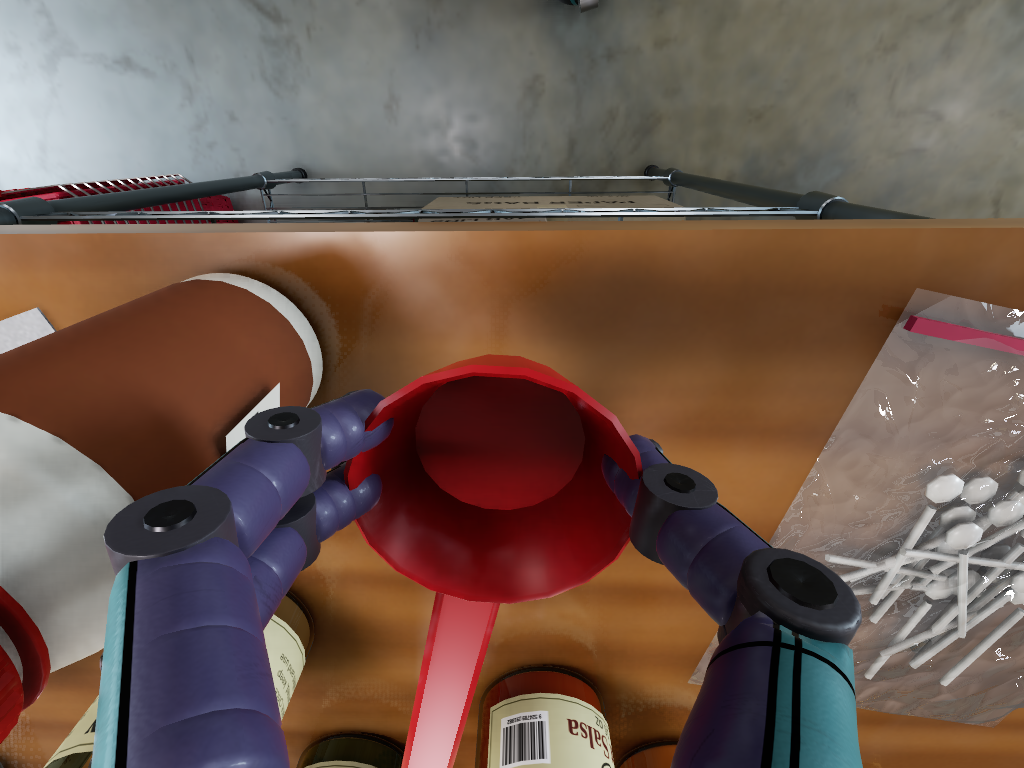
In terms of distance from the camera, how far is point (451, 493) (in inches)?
4.35

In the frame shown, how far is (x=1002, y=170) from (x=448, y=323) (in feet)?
4.955

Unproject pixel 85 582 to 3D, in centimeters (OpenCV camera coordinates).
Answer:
(-7.8, 3.6, 8.9)

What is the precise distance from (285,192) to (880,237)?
122.8 centimetres

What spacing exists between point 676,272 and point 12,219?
0.626 meters

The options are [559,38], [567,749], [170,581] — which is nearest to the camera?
[170,581]

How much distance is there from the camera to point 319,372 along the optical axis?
186mm

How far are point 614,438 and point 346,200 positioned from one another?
1212mm

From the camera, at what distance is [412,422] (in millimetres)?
100

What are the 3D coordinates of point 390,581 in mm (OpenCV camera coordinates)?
(-61, 99, 245)

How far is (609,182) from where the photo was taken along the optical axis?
1115 millimetres

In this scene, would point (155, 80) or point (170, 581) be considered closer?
point (170, 581)

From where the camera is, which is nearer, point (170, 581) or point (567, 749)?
point (170, 581)

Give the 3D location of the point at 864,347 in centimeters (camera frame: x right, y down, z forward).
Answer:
(13.4, -1.4, 18.7)

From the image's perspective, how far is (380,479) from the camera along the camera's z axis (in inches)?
3.69

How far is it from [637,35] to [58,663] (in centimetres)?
122.5

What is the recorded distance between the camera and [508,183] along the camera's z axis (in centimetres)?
111.9

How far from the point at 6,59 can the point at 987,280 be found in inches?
64.01

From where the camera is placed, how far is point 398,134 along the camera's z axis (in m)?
1.078

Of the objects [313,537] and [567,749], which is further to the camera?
[567,749]

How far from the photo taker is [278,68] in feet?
3.366

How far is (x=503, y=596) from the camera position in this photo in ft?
0.326

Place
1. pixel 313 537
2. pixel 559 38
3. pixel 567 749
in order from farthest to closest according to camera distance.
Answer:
pixel 559 38 → pixel 567 749 → pixel 313 537
